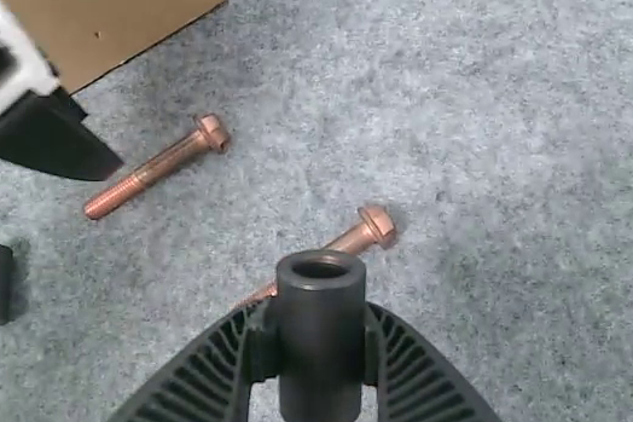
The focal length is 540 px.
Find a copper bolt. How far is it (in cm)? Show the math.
Position in the image: (209, 137)
Endpoints: (87, 202), (224, 128)
Apparent size = √((224 − 87)² + (202 − 128)²) = 156 px
Physical size ≈ 7.2 cm
Distance from the camera = focal length × physical size ÷ apparent size = 540 × 7.2 ÷ 156 = 24.9 cm
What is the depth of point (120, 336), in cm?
23.2
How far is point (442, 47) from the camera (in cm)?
26.6
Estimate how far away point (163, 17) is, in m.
0.280
